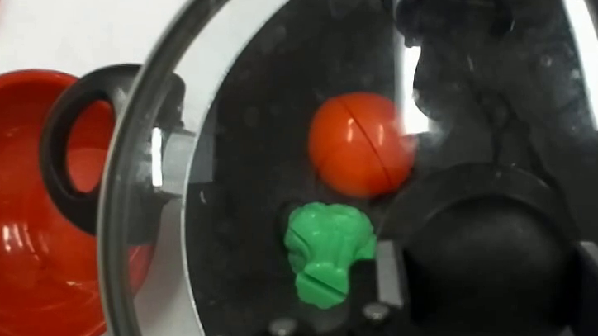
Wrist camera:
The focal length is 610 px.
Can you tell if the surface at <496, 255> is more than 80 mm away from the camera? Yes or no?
Yes
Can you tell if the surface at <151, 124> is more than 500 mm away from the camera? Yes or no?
No
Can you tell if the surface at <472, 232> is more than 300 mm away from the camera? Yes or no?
No
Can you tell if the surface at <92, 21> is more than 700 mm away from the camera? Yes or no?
No
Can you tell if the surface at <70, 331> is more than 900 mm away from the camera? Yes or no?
No
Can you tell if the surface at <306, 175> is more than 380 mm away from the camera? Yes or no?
No
